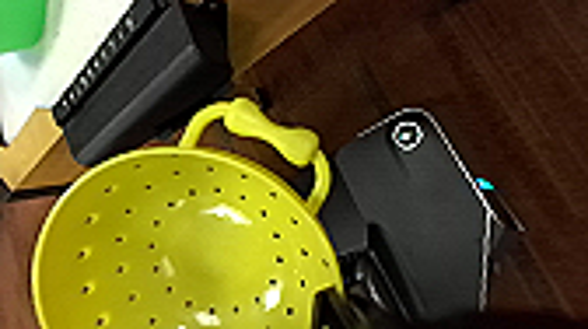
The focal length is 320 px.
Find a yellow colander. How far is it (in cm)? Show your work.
Position in the image: (176, 250)
Edge pixels: (50, 213), (316, 213)
Span in pixels = 316 - 50 = 266 px
Physical span ≈ 14.1 cm
Distance from the camera = focal length * physical span / span in pixels = 320 * 14.1 / 266 = 17.0 cm
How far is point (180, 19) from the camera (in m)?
0.244
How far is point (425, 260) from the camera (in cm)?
61.8
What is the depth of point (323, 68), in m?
1.015
